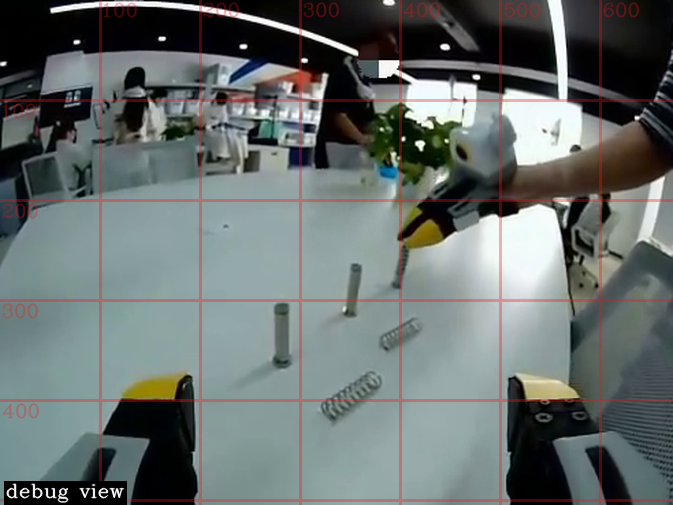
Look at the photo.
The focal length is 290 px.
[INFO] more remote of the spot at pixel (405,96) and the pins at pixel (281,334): the spot at pixel (405,96)
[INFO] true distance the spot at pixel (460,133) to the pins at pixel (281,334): 28.9 centimeters
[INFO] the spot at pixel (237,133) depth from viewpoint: 277.6 centimeters
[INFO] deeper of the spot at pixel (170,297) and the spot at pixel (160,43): the spot at pixel (160,43)
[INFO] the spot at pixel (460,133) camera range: 29.7 centimeters
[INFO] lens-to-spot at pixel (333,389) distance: 21.5 centimeters
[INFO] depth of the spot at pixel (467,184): 33.8 centimeters
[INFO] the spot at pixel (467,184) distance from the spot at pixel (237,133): 297.4 centimeters
